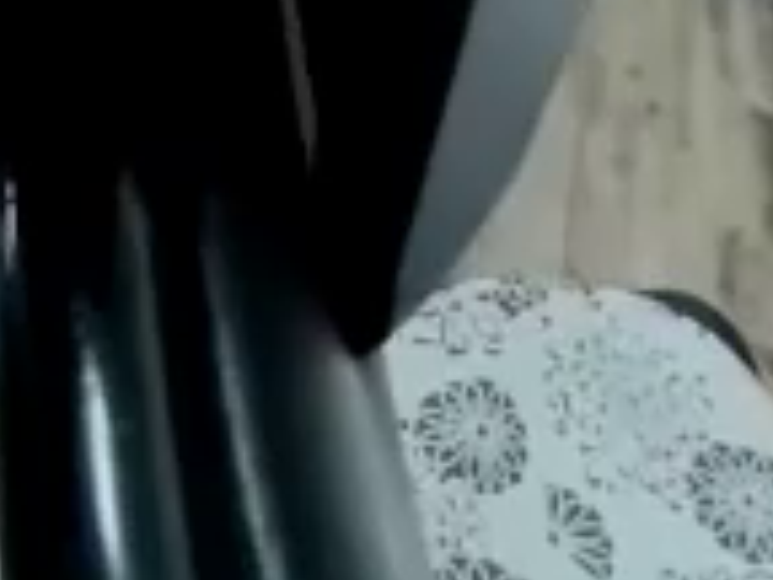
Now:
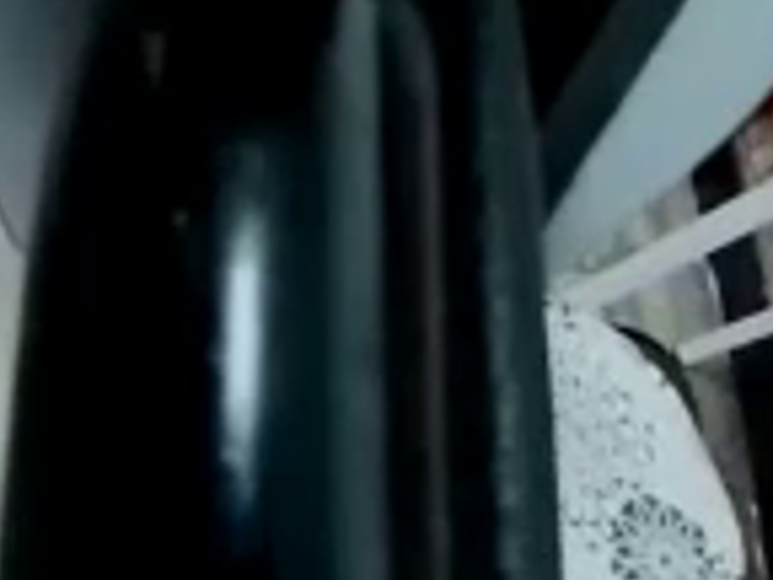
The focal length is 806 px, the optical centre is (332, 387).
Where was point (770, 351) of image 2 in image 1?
out of view
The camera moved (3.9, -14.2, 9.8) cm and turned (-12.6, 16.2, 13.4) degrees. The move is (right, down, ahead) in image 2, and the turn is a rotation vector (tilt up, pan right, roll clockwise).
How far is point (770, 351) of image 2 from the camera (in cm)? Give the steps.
Same point in image 1: out of view, so can't triangulate
Depth: about 114.5 cm
